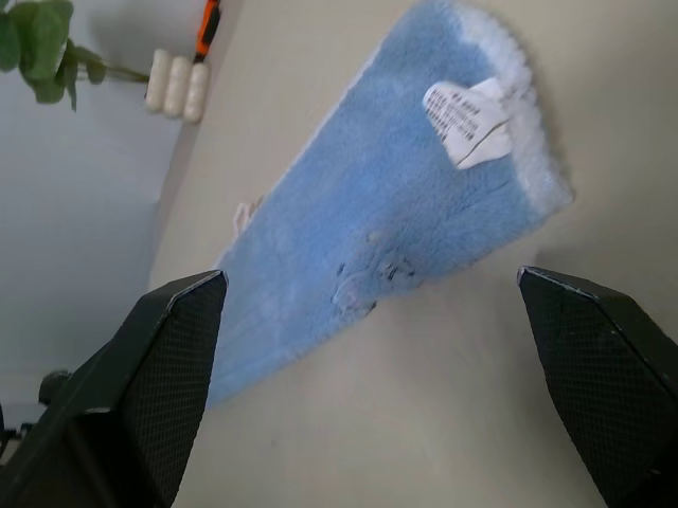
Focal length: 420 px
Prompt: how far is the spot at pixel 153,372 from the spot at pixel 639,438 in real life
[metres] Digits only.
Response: 0.073

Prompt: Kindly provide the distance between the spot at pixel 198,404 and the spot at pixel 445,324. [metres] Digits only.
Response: 0.081

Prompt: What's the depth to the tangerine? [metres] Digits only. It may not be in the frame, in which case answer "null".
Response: null

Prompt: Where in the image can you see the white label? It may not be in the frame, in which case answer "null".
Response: 471,121

